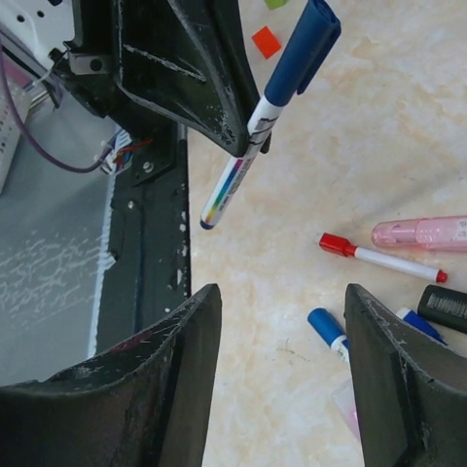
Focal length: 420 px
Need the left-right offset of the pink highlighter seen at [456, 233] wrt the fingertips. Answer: About 11.8 cm right.
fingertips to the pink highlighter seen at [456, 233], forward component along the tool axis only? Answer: Approx. 11.1 cm.
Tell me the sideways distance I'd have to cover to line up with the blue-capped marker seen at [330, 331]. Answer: 3.0 cm right, more or less.
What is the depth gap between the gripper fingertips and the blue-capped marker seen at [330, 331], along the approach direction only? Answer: Looks like 6.4 cm.
